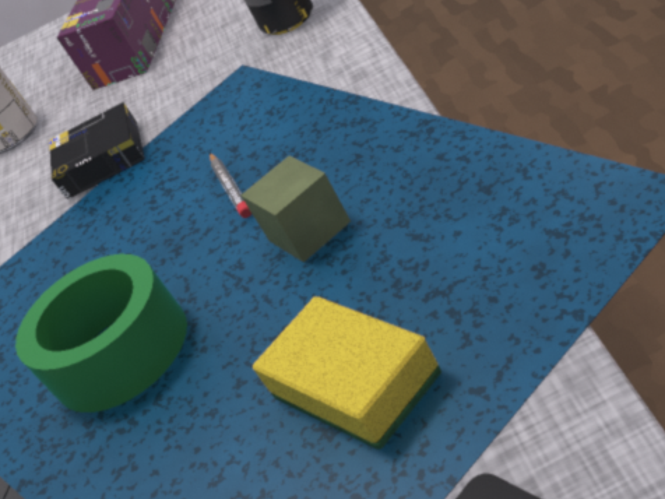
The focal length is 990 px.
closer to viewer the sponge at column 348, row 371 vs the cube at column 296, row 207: The sponge.
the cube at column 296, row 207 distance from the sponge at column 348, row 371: 166 mm.
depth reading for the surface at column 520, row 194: 678 mm.
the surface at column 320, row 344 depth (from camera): 602 mm.
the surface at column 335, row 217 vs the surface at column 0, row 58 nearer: The surface at column 335, row 217.
